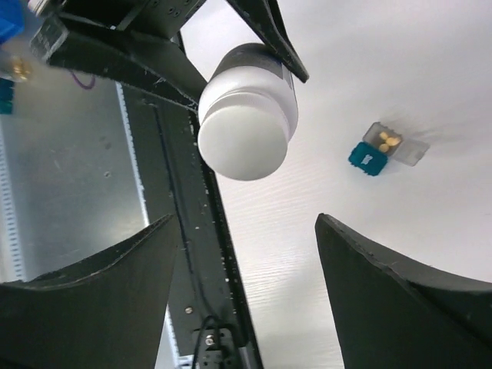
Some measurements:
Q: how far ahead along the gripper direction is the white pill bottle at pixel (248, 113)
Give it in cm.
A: About 1.8 centimeters.
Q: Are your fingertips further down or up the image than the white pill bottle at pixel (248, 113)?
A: Down.
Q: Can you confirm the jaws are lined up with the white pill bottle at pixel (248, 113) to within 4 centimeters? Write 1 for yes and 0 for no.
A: 0
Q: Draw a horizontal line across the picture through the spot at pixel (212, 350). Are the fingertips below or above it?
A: Above.
